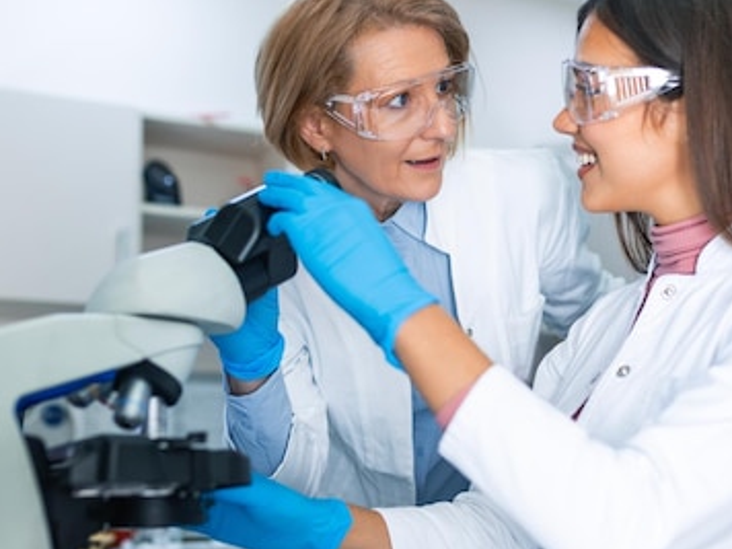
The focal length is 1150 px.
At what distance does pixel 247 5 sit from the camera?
4.01 metres

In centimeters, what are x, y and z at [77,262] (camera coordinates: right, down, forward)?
(-81, -3, 321)

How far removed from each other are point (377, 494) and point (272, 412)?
302 millimetres

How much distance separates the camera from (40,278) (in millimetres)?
3151

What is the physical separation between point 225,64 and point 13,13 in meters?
0.71

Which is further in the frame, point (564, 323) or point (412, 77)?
point (564, 323)

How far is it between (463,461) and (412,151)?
77 cm

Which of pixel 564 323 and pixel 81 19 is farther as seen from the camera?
pixel 81 19

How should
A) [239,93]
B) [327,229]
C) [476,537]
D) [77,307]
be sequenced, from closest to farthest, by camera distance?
[327,229] < [476,537] < [77,307] < [239,93]

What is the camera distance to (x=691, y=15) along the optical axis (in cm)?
132

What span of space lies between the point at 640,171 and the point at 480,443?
0.46m

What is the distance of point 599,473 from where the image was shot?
1011 mm

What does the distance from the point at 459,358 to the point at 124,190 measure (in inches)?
94.4

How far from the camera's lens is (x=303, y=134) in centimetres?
187

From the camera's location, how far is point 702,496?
102 cm

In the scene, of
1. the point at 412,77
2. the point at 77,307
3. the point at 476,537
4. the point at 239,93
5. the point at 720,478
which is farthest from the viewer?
the point at 239,93

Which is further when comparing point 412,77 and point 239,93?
point 239,93

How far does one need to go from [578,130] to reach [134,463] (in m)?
0.73

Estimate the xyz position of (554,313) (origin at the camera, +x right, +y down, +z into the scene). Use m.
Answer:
(0.34, 0.07, 2.06)

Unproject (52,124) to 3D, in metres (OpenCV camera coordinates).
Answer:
(-0.88, -0.42, 3.23)

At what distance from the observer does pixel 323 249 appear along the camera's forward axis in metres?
1.20

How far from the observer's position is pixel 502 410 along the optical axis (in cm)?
104

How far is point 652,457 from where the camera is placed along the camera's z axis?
1.03 m
